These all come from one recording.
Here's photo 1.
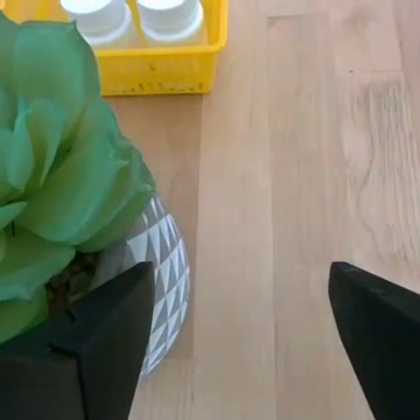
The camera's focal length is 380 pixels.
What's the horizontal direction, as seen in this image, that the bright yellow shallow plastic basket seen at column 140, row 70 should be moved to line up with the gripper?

Right.

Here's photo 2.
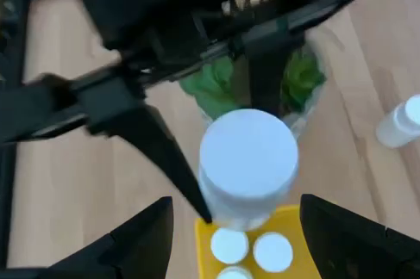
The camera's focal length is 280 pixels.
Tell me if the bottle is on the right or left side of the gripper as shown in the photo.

Right.

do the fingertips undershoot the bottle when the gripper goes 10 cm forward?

Yes.

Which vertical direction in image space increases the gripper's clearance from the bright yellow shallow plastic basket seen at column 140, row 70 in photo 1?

Down.

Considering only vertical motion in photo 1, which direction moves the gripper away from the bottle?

Down.

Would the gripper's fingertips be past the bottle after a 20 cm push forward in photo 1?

Yes.

